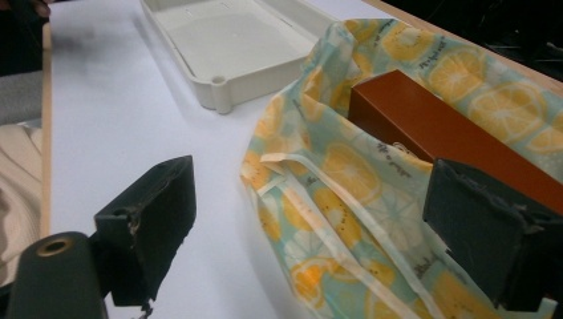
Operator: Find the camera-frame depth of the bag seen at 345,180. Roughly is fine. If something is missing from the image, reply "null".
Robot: 21 cm
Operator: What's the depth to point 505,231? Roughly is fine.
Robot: 7 cm
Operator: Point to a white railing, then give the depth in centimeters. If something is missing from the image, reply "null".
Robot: null
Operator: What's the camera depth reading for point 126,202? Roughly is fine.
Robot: 7 cm
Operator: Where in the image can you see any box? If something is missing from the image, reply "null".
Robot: 444,129
